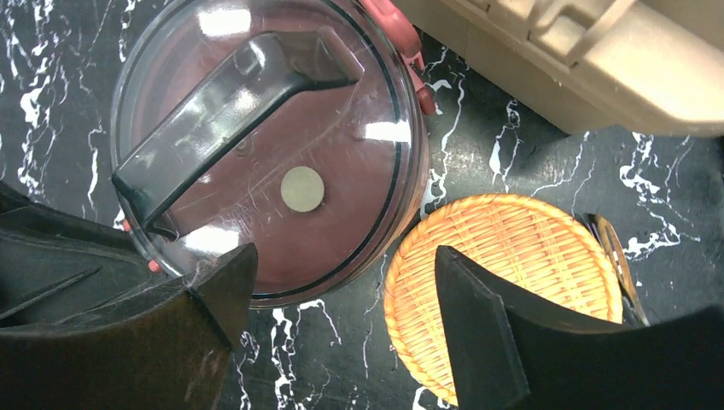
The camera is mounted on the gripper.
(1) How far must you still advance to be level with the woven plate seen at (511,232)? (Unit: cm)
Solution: Only counting the approach direction, the woven plate seen at (511,232) is forward of the fingertip plane by 8.8 centimetres.
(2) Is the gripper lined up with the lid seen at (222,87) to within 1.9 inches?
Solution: No
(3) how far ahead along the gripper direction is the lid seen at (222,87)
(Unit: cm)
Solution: The forward distance from the fingertips along the gripper's pointing direction to the lid seen at (222,87) is 2.9 centimetres.
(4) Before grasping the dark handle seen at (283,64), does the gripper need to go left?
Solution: Yes
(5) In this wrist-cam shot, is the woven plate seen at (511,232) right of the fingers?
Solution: Yes
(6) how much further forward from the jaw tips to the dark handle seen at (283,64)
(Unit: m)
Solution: The approach-axis offset between the TCP and the dark handle seen at (283,64) is 0.030 metres.
